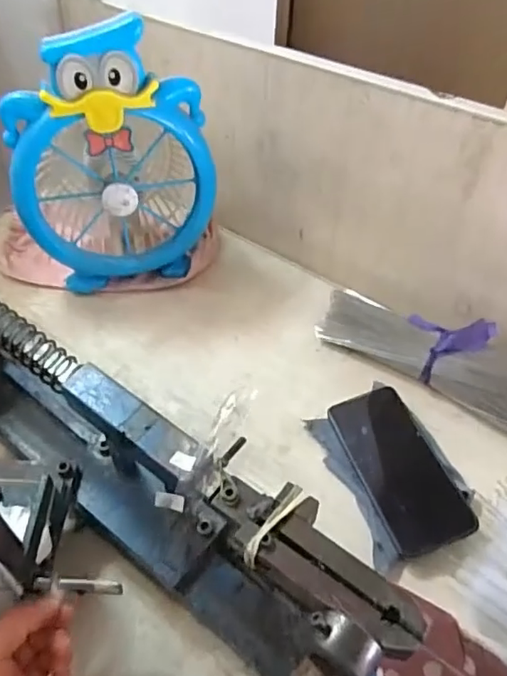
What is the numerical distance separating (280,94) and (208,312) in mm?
275

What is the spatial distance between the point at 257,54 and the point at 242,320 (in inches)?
12.20

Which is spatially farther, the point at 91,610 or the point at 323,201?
the point at 323,201

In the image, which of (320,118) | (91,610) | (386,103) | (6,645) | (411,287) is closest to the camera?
(6,645)

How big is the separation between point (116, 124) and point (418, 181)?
32.0cm

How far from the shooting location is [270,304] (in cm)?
71.4

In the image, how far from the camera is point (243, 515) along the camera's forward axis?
0.363m

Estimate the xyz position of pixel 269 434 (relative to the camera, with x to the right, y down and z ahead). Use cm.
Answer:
(1.6, 10.0, 57.8)

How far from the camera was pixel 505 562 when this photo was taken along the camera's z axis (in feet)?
1.597

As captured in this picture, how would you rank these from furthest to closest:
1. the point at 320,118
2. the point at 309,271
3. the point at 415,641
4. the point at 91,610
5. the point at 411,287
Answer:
the point at 309,271 > the point at 411,287 > the point at 320,118 > the point at 91,610 > the point at 415,641

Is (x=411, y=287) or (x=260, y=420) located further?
(x=411, y=287)

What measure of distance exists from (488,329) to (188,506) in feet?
1.241

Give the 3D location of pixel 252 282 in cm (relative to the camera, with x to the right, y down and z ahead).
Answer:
(-0.2, -7.4, 73.5)

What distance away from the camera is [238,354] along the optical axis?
659 millimetres

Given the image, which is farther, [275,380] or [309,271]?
[309,271]

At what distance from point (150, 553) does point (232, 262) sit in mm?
411

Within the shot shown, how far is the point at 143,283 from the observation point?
72.7cm

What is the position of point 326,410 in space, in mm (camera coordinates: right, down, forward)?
(76, 76, 585)

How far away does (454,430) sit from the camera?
0.588m

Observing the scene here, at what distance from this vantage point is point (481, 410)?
0.583 m

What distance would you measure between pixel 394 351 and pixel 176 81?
38.9 centimetres

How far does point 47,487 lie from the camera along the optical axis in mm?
415

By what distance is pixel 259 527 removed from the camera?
351 mm
